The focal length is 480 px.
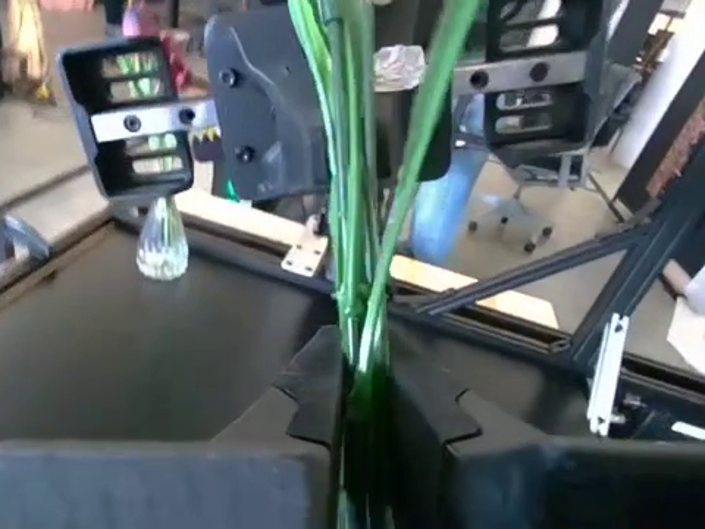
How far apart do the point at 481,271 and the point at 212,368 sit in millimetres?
2397

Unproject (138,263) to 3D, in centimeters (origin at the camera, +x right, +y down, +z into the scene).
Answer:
(-30.1, -0.1, 64.8)

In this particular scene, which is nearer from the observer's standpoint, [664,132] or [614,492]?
[614,492]

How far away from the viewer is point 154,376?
1.642ft

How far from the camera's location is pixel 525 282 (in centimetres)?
64.8

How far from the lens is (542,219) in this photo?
3398 millimetres

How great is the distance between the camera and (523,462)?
42mm

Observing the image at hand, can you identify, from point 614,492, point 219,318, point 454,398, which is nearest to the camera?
point 614,492

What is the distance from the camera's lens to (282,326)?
0.626 metres

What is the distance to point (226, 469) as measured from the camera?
34mm

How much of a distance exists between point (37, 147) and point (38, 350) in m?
2.996

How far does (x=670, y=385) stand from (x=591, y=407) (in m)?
0.165

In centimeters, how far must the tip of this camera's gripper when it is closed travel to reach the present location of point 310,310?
56.3

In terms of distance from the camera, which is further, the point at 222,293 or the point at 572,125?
the point at 222,293

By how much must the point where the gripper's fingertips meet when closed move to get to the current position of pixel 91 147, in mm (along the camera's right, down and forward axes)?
(-97, -63, 56)

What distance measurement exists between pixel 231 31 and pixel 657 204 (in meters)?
0.579

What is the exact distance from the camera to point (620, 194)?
4.053 metres

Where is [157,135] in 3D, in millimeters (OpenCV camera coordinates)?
(-74, -49, 176)

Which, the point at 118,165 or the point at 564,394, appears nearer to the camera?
the point at 118,165

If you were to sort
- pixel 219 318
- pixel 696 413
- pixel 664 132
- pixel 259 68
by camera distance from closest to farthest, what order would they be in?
pixel 259 68 → pixel 219 318 → pixel 696 413 → pixel 664 132

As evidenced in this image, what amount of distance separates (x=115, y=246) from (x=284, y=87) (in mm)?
632

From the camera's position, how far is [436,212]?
2182 mm

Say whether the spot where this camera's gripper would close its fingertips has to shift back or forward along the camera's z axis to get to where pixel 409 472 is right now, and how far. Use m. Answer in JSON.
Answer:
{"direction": "back", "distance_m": 0.037}

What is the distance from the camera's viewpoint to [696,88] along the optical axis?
3.330m

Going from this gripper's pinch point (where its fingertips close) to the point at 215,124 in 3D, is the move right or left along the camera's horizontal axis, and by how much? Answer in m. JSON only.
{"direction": "left", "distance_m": 0.051}

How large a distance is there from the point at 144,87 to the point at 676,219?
0.598 m

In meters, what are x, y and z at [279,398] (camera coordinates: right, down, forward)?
(-0.011, 0.020, 0.069)
